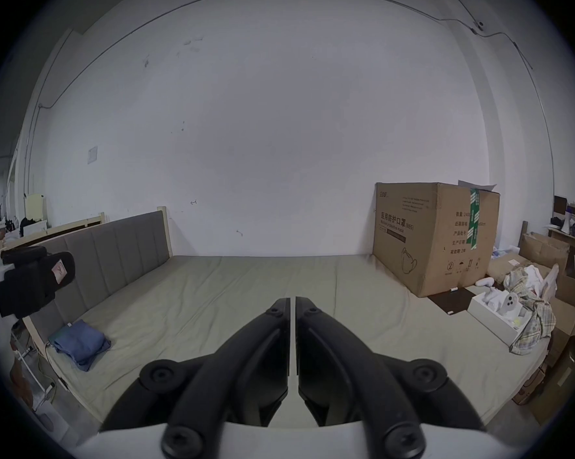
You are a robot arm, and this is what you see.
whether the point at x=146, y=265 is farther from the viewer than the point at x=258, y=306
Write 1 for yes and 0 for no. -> 1
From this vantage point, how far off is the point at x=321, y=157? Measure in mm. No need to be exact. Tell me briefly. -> The point at x=321, y=157 sits 1103 mm from the camera.
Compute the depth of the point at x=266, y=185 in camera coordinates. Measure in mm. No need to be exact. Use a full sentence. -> The distance from the camera to the point at x=266, y=185 comes out to 1151 mm.
